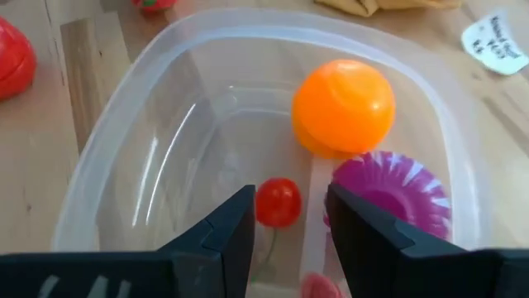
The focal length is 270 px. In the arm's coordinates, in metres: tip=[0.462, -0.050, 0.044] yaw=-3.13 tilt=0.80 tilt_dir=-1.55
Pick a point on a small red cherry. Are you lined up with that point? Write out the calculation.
Small red cherry: at (278, 203)
Where the gripper would land if lowered vertically: (291, 210)
Offset right in the picture ≈ -0.007 m
Offset up in the picture ≈ 0.003 m
Picture right, in the arm's axes = (cos(yaw), sin(yaw)) = (cos(-3.13), sin(-3.13)) = (-1.000, -0.012)
Picture up, in the arm's axes = (-sin(yaw), cos(yaw)) = (0.012, -1.000)
Move = offset right × picture right + offset up × picture up = -0.007 × (-1.000, -0.012) + 0.003 × (0.012, -1.000) = (0.007, -0.003) m
New position = tip + move = (0.462, -0.050) + (0.007, -0.003) = (0.469, -0.053) m
Length of the move = √(0.007² + (-0.003)²) = 0.008 m
Lined up (within 0.02 m)? 0.008 < 0.02, so yes
